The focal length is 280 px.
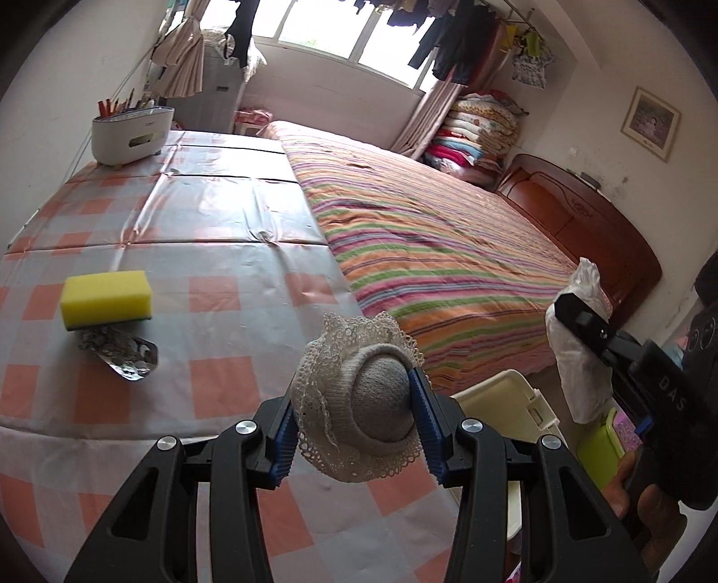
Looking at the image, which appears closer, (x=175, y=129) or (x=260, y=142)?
(x=260, y=142)

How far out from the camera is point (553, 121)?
1.634 meters

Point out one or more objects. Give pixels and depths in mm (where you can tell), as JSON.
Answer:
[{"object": "crumpled foil wrapper", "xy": [119, 354]}, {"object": "small lace-trimmed knitted hat", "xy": [359, 404]}, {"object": "checked tablecloth", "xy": [216, 251], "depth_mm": 308}, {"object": "yellow sponge", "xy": [107, 299]}]

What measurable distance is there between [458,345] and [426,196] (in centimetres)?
64.9

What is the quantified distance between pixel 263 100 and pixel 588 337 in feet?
8.838

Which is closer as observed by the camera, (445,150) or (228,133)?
(228,133)

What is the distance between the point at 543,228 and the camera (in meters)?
1.780

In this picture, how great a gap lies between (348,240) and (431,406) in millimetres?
399

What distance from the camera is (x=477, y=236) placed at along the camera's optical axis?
749 millimetres

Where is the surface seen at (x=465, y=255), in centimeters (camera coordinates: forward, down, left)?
(56.5, -10.6, -23.3)

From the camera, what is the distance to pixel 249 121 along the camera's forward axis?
1697 millimetres

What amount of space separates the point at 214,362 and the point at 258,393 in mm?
47

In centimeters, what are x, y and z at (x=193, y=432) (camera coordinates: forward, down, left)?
(15.9, 9.4, 12.1)

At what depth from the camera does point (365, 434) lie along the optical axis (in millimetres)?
96

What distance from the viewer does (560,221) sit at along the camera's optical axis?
1.680 m

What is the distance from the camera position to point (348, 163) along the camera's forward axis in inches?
32.88

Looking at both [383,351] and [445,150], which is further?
[445,150]

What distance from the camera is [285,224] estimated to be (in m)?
0.410
